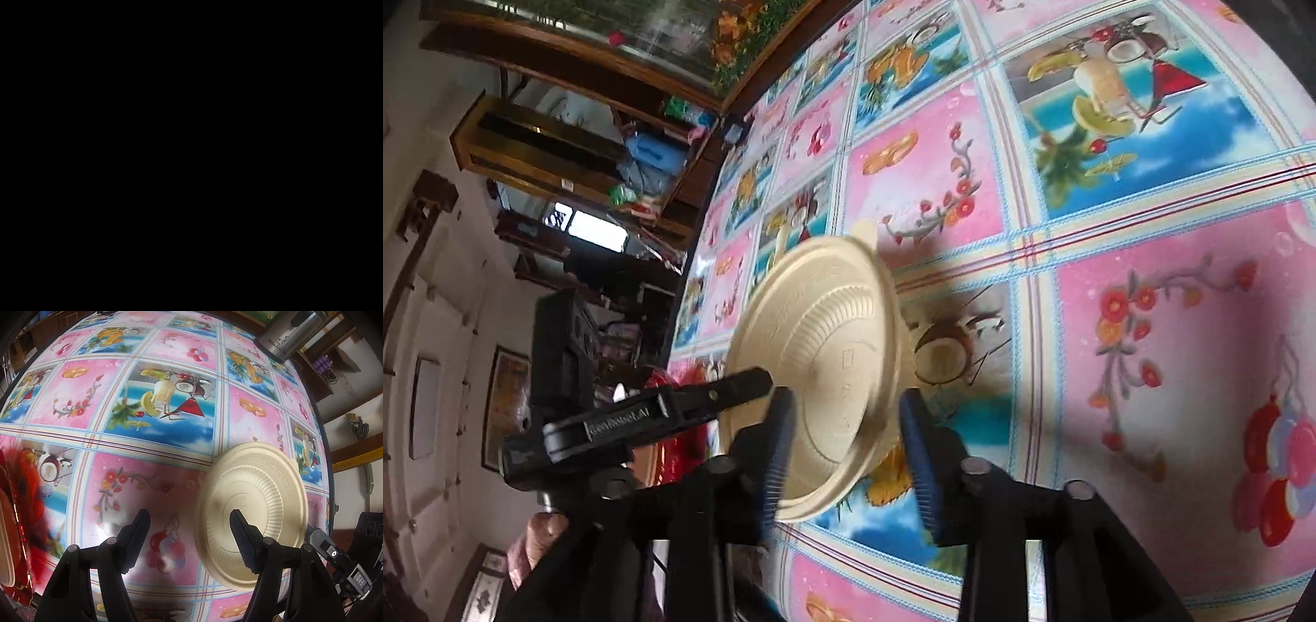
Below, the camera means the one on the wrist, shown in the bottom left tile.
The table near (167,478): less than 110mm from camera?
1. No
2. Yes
1. No

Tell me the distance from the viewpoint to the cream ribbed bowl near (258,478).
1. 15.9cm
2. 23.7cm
1. 15.9cm

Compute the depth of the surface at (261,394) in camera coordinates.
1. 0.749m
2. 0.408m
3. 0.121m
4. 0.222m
4. 0.222m

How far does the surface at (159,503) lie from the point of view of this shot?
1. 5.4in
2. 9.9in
1. 5.4in

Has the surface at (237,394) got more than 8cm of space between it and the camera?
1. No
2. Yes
2. Yes

